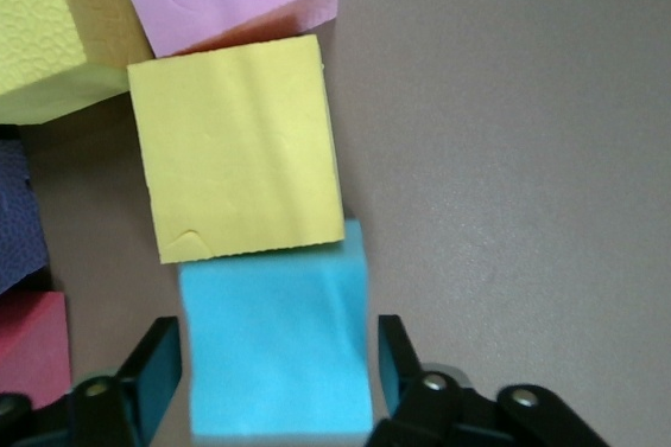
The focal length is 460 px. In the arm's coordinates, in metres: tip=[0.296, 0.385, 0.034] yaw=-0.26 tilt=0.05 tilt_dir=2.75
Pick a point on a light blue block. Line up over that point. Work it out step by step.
Light blue block: pixel (276, 317)
Going straight down, the gripper lands at: (278, 331)
Gap right in the picture ≈ 0.001 m
Gap up in the picture ≈ 0.013 m
Picture right, in the arm's axes = (cos(yaw), sin(yaw)) = (cos(-0.26), sin(-0.26)) = (0.966, -0.257)
Picture up, in the arm's axes = (-sin(yaw), cos(yaw)) = (0.257, 0.966)
Move = gap right · picture right + gap up · picture up = 0.001 · (0.966, -0.257) + 0.013 · (0.257, 0.966) = (0.004, 0.012) m
Target = tip + move = (0.296, 0.385) + (0.004, 0.012) = (0.300, 0.397) m
Length of the move = √(0.004² + 0.012²) = 0.013 m
Lined up already (within 0.02 m)? 0.013 < 0.02, so yes
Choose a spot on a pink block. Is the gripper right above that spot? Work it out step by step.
Pink block: pixel (10, 346)
Going straight down, the gripper lands at: (278, 331)
Gap right in the picture ≈ -0.101 m
Gap up in the picture ≈ -0.008 m
Picture right, in the arm's axes = (cos(yaw), sin(yaw)) = (cos(-0.26), sin(-0.26)) = (0.966, -0.257)
Picture up, in the arm's axes = (-sin(yaw), cos(yaw)) = (0.257, 0.966)
Move = gap right · picture right + gap up · picture up = -0.101 · (0.966, -0.257) + (-0.008) · (0.257, 0.966) = (-0.100, 0.018) m
Target = tip + move = (0.296, 0.385) + (-0.100, 0.018) = (0.196, 0.403) m
Length of the move = √((-0.100)² + 0.018²) = 0.102 m
Lined up (within 0.02 m)? 0.102 ≥ 0.02, so no
